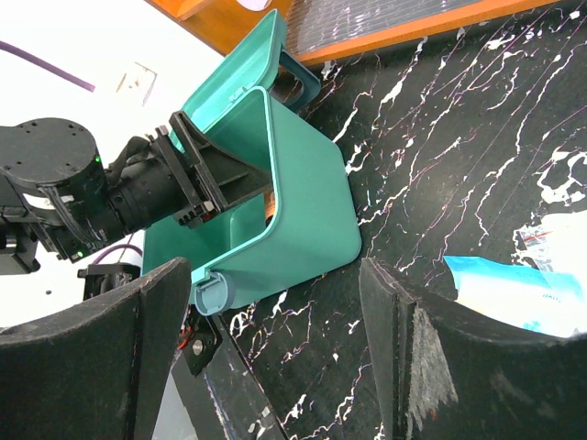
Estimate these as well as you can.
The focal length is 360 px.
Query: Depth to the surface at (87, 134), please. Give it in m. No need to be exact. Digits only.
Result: 0.24
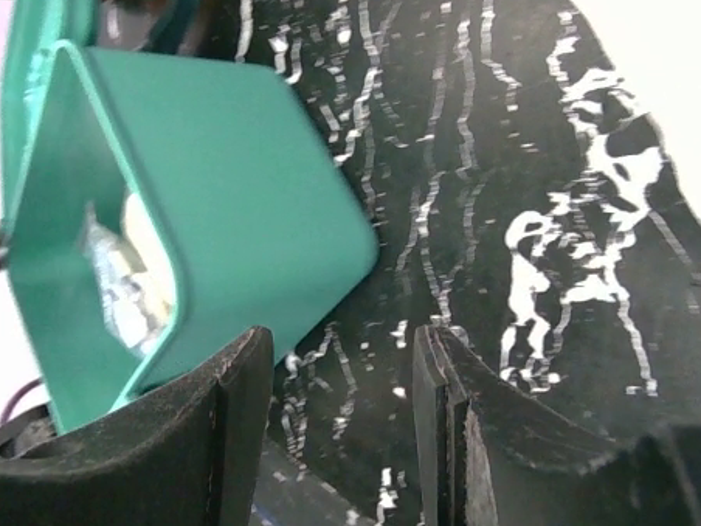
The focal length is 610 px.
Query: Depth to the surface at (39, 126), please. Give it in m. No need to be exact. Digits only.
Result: 0.33
